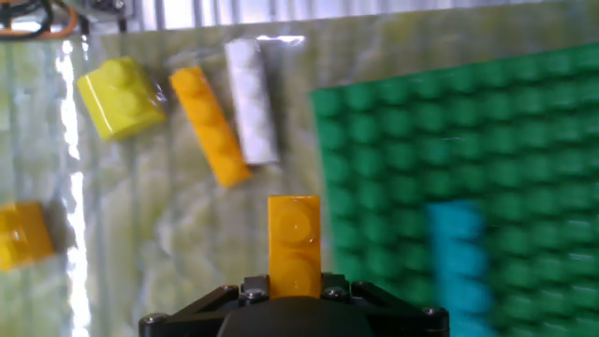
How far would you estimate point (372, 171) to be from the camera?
39.1 cm

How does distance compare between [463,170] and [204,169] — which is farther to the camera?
[204,169]

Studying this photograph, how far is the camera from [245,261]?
0.451m

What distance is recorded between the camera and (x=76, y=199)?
1.462ft

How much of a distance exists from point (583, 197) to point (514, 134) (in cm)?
8.7

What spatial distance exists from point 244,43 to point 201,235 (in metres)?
0.203

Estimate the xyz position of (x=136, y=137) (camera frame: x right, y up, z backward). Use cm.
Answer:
(-17.5, 2.9, -44.6)

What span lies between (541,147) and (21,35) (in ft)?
1.715

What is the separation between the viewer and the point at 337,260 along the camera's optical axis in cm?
40.1

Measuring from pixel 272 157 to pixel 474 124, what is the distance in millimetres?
195

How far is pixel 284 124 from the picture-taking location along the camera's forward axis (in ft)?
1.475

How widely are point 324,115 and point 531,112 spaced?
189mm

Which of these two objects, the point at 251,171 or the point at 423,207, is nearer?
the point at 423,207

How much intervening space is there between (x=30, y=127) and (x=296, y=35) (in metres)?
0.294

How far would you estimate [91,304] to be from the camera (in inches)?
17.62

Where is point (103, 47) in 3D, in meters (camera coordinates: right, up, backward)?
(-0.208, 0.122, -0.444)

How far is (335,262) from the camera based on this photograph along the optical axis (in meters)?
0.404

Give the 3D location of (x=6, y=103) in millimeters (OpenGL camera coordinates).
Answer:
(-309, 64, -441)

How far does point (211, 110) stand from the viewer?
41.5 cm

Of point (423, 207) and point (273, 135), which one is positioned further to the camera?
point (273, 135)

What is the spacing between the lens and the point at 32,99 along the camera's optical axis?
0.442 m
